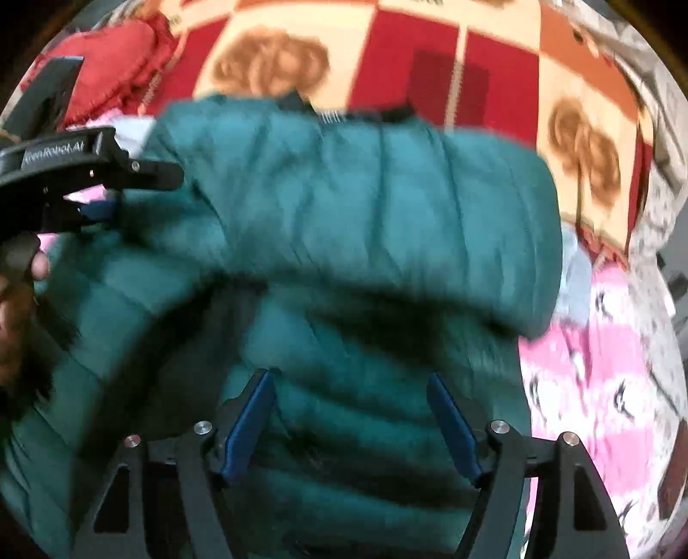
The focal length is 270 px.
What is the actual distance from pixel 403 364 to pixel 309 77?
15.38 inches

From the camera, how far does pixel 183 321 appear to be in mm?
130

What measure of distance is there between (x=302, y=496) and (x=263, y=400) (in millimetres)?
53

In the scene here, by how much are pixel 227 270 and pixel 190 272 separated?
0.025 meters

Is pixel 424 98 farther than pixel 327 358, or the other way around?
pixel 424 98

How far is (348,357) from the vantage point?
0.143m

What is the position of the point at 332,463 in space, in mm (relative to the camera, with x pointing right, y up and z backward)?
(-7, -76, -111)

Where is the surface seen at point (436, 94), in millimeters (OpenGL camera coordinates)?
(124, 290, -266)

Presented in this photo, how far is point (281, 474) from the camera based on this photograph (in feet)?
0.338

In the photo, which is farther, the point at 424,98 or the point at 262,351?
the point at 424,98

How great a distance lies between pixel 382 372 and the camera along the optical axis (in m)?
0.143

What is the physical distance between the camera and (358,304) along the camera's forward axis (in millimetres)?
165

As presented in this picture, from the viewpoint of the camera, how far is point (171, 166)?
12.6cm

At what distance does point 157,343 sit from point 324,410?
3.76 inches

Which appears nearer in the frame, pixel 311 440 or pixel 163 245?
pixel 311 440

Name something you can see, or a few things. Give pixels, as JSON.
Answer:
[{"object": "red zipped garment", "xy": [116, 56]}]

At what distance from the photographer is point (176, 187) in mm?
134

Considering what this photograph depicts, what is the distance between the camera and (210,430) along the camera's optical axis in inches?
2.66
